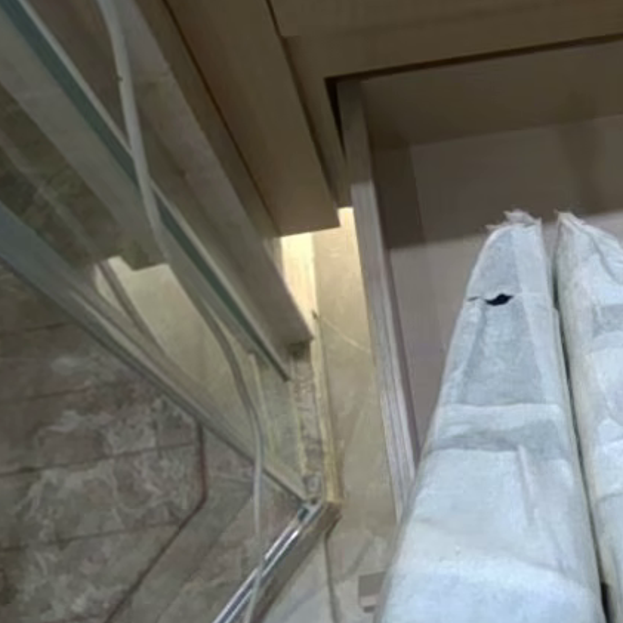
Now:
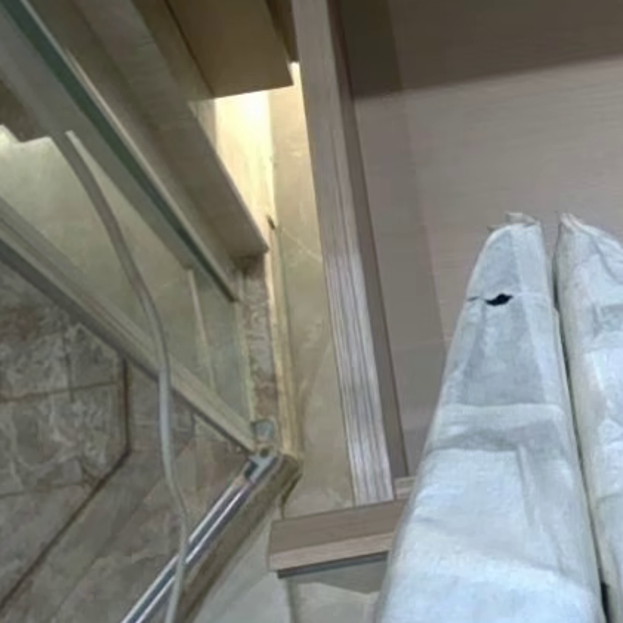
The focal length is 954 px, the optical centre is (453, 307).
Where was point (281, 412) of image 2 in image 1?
[326, 468]
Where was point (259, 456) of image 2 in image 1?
[310, 504]
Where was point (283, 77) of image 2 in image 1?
[332, 220]
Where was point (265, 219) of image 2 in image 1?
[310, 314]
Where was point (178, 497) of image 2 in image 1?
[246, 535]
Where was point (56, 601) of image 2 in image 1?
[154, 616]
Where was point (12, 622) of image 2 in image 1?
out of view
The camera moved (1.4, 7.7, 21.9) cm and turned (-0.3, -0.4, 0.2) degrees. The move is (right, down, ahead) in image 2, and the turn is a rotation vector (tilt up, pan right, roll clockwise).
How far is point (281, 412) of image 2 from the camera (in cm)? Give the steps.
Match in image 1: (326, 468)
Lens distortion: small
Without the rotation = (326, 468) rotated by (0.3, 0.4, -0.2) degrees = (333, 463)
Shift in x = 333 − 281 = 52 px
Pixels from centre = 333 − 453 = -120 px
Depth = (focal length × move right − pixels from centre × move ahead) ÷ shift = (954 × 1.4 − (-120) × 21.9) ÷ 52 = (1335.6 − (-2628)) ÷ 52 = 3963.6 ÷ 52 = 76.2 cm
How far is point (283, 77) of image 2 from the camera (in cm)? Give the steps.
Match in image 1: (332, 220)
Lens distortion: small
Without the rotation = (332, 220) rotated by (0.3, 0.4, -0.2) degrees = (338, 215)
Shift in y = 215 − 77 = 138 px
Pixels from centre = 215 − 307 = -92 px
Depth = (focal length × move down − pixels from centre × move ahead) ÷ shift = (954 × 7.7 − (-92) × 21.9) ÷ 138 = (7345.8 − (-2014.8)) ÷ 138 = 9360.6 ÷ 138 = 67.8 cm
